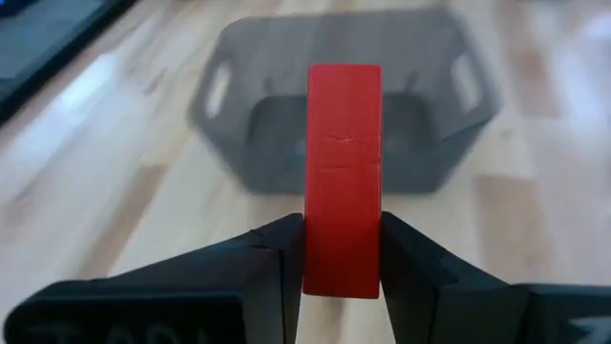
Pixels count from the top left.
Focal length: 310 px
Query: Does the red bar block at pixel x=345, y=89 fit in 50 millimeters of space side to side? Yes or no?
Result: yes
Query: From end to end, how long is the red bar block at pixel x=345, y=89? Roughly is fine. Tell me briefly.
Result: 75 millimeters.
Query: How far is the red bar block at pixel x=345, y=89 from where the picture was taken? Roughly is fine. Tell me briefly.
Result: Around 101 millimeters.
